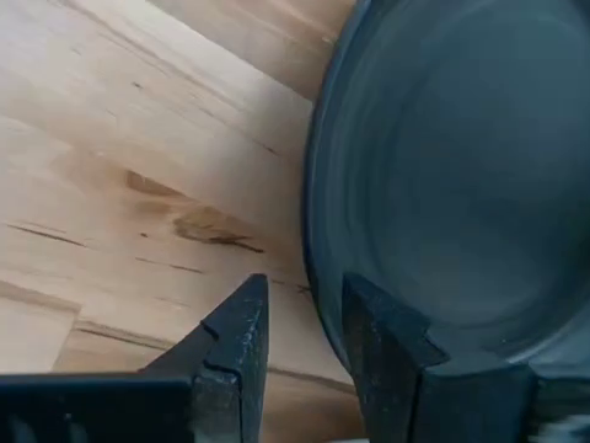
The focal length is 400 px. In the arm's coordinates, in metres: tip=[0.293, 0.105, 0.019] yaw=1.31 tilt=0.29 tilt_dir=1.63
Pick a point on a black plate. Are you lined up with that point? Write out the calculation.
Black plate: pixel (479, 176)
Spot straight below the gripper: (275, 251)
Error right in the image: about 0.081 m
Error up in the image: about 0.024 m
Image right, in the arm's axes = (cos(yaw), sin(yaw)) = (cos(1.31), sin(1.31)) = (0.258, 0.966)
Image up, in the arm's axes = (-sin(yaw), cos(yaw)) = (-0.966, 0.258)
Move = error right * image right + error up * image up = 0.081 * (0.258, 0.966) + 0.024 * (-0.966, 0.258) = (-0.002, 0.084) m
New position = tip + move = (0.293, 0.105) + (-0.002, 0.084) = (0.291, 0.189) m
Distance to move = sqrt((-0.002)^2 + 0.084^2) = 0.084 m
Lined up (within 0.02 m)? 0.084 >= 0.02, so no
